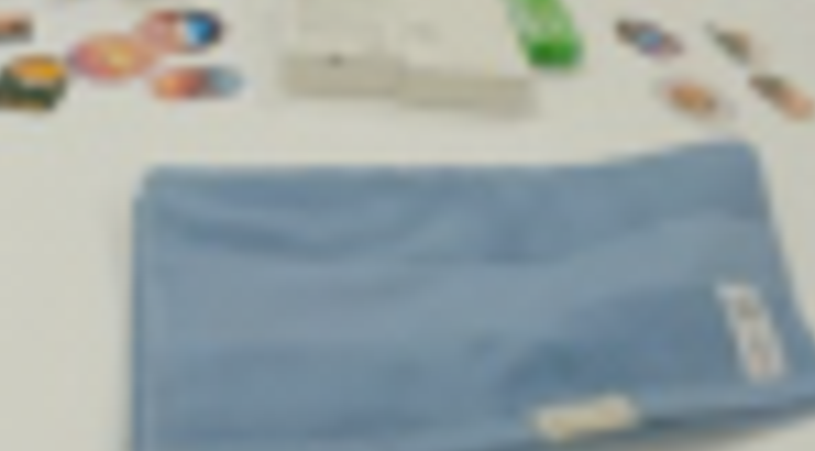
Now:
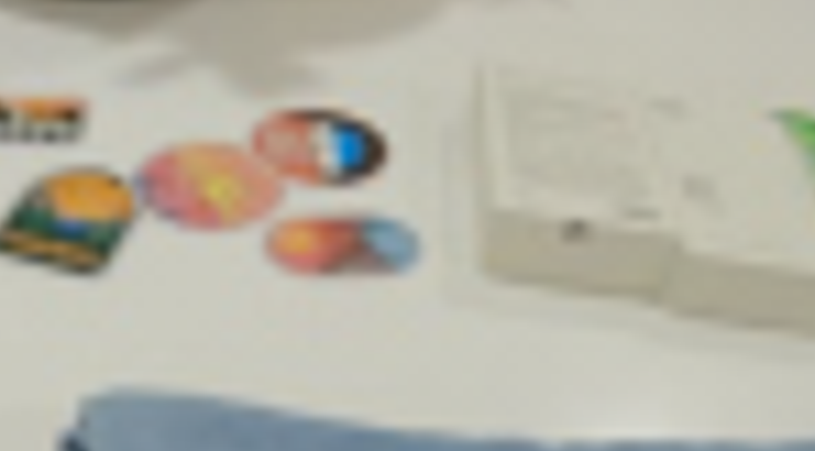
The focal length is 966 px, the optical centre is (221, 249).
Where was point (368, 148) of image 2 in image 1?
[214, 28]
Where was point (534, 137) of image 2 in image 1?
[313, 10]
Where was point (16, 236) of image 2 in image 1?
out of view
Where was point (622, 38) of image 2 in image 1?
out of view
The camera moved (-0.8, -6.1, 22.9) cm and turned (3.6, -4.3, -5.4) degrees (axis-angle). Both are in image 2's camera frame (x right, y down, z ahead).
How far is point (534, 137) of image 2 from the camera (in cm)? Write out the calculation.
Match in image 1: (313, 10)
Lens distortion: too large to triangulate
Estimated depth ≈ 36.2 cm
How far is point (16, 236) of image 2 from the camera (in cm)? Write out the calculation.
Match in image 1: out of view, so can't triangulate
Estimated depth ≈ 34.7 cm
